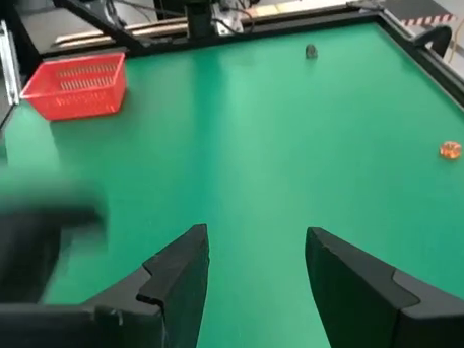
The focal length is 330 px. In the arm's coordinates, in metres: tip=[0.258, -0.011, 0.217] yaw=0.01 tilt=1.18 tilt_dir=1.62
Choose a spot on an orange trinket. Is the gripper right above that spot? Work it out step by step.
Orange trinket: at (450, 150)
Spot straight below the gripper: below the picture
Offset right in the picture ≈ 0.254 m
Offset up in the picture ≈ 0.269 m
Picture right, in the arm's axes = (cos(yaw), sin(yaw)) = (cos(0.01), sin(0.01)) = (1.000, 0.010)
Picture up, in the arm's axes = (-sin(yaw), cos(yaw)) = (-0.010, 1.000)
Move = offset right × picture right + offset up × picture up = 0.254 × (1.000, 0.010) + 0.269 × (-0.010, 1.000) = (0.251, 0.272) m
Target = tip + move = (0.258, -0.011) + (0.251, 0.272) = (0.509, 0.261) m
Distance to move = √(0.251² + 0.272²) = 0.370 m
Lined up (within 0.02 m)? 0.370 ≥ 0.02, so no
